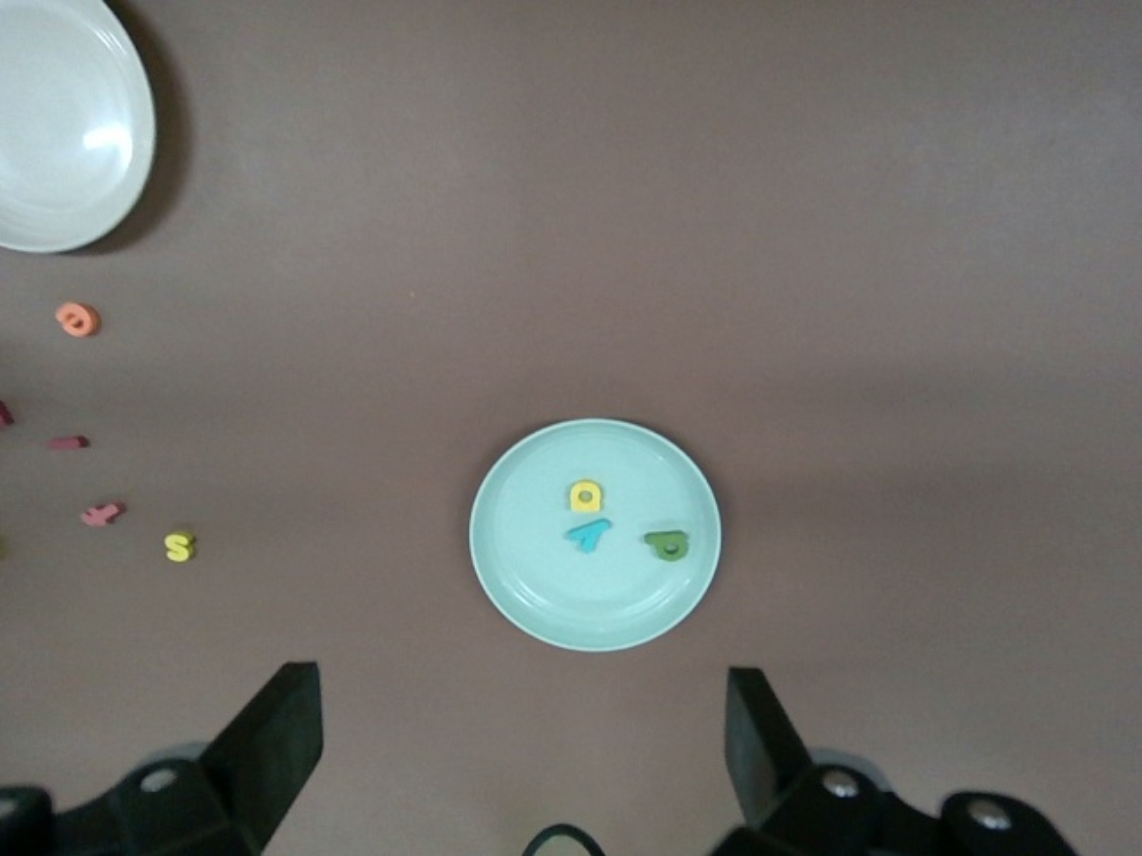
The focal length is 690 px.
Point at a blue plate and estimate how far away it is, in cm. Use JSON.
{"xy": [596, 525], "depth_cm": 55.9}
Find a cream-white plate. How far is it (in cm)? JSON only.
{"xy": [77, 106], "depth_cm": 49.8}
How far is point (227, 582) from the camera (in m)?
0.598
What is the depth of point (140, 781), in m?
0.104
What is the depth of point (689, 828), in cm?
63.9
